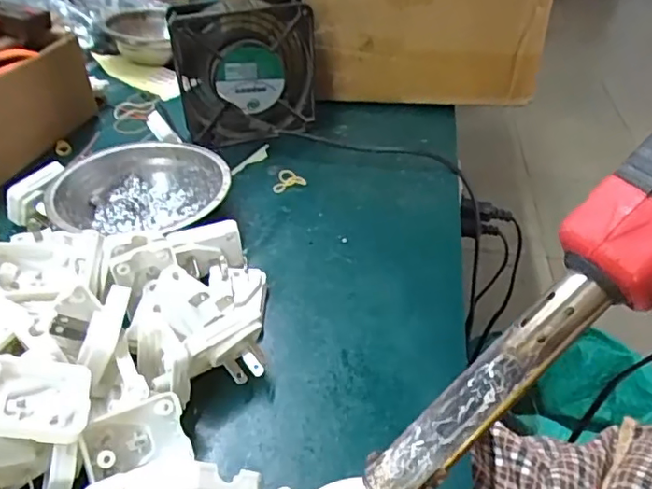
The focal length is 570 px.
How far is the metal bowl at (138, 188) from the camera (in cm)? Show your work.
Edge pixels: (45, 189), (229, 189)
Actual size ≈ 13.7 cm
Size in the image = 229 − 45 = 184 px
Depth = focal length × actual size ÷ size in the image = 570 × 13.7 ÷ 184 = 42.4 cm
